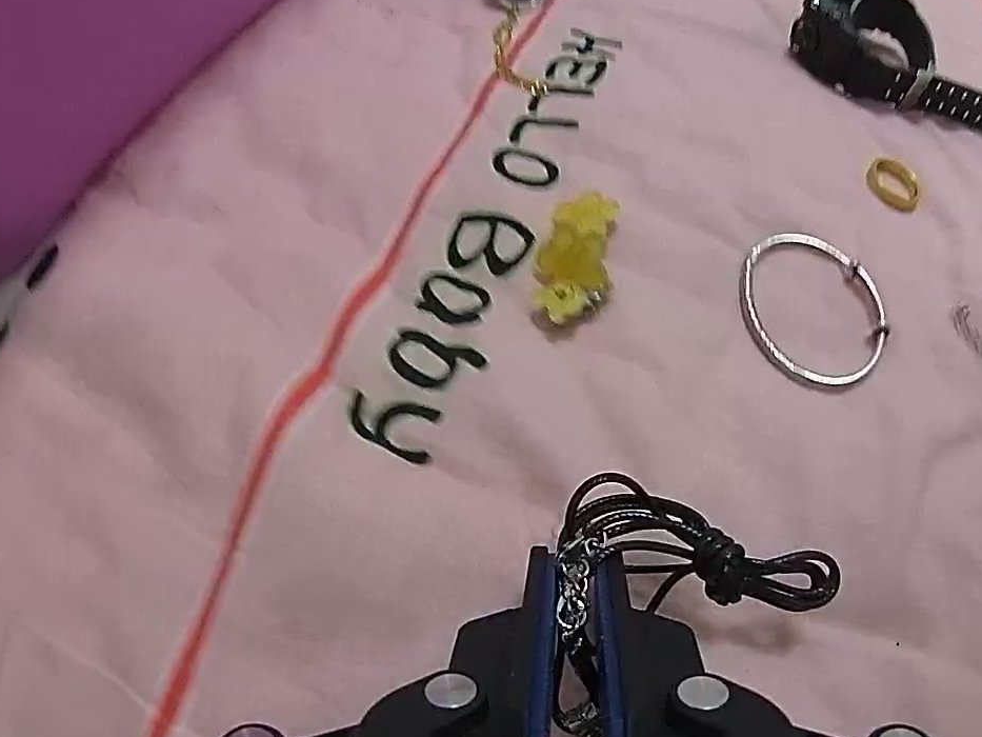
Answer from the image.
Operator: Measure the width of the small yellow flower charm near <572, 271> from the image.
Robot: approx. 1.9 cm
Operator: Measure the straight-line distance from the pink bedspread near <98, 542> to the small yellow flower charm near <572, 271>.
Robot: approx. 14.9 cm
